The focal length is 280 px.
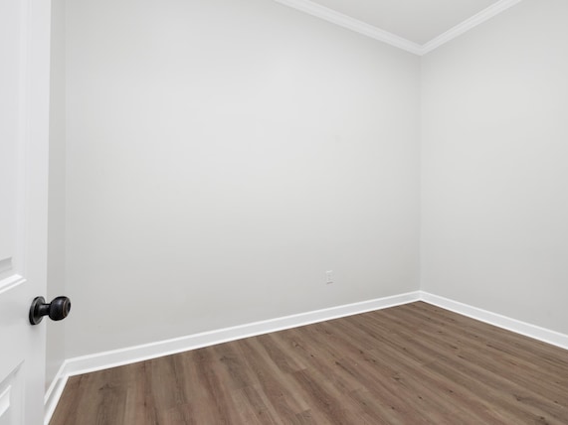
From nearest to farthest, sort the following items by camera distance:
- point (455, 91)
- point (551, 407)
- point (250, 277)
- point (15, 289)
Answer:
point (15, 289), point (551, 407), point (250, 277), point (455, 91)

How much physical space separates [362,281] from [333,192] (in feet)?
3.34

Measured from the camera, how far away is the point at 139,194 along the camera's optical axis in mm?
2107

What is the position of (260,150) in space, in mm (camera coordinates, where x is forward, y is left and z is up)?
(2486, 205, 548)

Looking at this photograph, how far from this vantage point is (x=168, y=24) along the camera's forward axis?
2164 mm

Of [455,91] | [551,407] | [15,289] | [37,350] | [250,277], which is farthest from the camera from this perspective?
[455,91]

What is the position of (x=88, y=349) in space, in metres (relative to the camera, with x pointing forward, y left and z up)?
(1.97, 1.33, -0.93)

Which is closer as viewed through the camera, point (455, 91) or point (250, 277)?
point (250, 277)

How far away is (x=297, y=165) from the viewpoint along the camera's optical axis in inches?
104

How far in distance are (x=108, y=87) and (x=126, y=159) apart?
1.64 ft

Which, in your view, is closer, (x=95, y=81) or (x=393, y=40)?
(x=95, y=81)

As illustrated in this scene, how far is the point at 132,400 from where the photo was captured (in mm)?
1651

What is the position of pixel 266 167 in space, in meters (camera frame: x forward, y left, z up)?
(2.51, 0.15, 0.40)

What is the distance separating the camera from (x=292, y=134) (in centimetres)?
262

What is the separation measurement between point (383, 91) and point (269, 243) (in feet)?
7.03

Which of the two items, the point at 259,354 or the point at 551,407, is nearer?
the point at 551,407

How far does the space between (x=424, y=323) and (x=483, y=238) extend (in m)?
1.03

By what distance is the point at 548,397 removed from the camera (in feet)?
5.19

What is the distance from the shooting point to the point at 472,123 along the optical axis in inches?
110

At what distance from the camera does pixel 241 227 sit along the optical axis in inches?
95.5

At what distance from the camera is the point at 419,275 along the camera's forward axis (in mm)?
3345

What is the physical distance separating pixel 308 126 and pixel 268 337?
1956 millimetres

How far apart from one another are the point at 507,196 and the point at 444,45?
1836 millimetres
